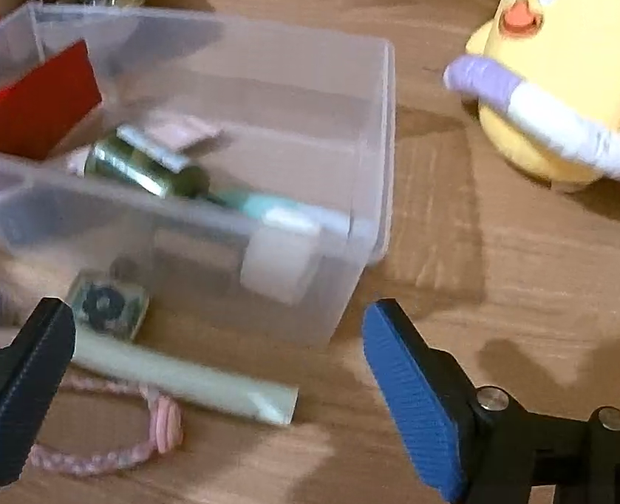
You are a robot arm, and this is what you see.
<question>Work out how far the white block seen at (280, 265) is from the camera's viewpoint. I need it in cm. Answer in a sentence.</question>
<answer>The camera's distance to the white block seen at (280, 265) comes out to 16.1 centimeters.</answer>
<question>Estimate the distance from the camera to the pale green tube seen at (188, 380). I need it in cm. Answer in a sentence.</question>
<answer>Looking through the camera, the pale green tube seen at (188, 380) is about 17.1 centimeters away.</answer>
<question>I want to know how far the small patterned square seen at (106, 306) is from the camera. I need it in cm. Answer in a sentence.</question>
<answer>The distance between the lens and the small patterned square seen at (106, 306) is 18.9 centimeters.</answer>
